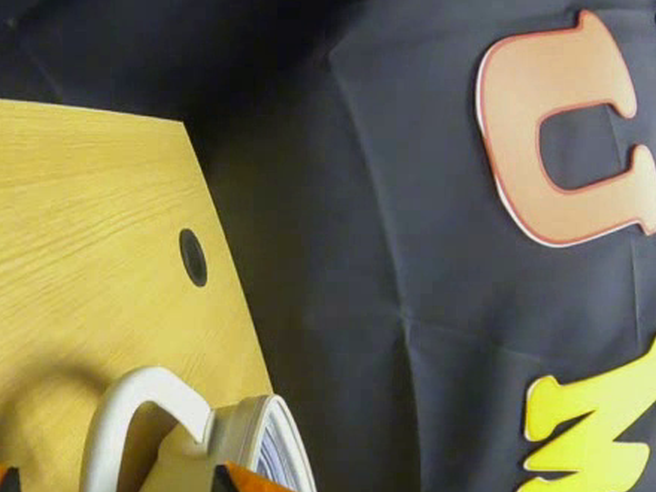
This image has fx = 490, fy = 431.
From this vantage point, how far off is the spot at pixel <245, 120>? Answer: 19.1 in from the camera.
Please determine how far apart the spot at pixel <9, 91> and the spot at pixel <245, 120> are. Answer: ~11.2 in
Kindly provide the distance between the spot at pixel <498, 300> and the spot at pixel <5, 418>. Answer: ~20.8 in
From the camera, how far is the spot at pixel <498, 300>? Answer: Approximately 21.4 in.
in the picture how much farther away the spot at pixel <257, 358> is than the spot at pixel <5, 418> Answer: About 14.9 in further away.
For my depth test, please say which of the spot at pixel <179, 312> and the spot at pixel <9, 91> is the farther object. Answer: The spot at pixel <9, 91> lies farther out.
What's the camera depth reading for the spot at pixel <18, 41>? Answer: The camera is 16.1 in from the spot at pixel <18, 41>.
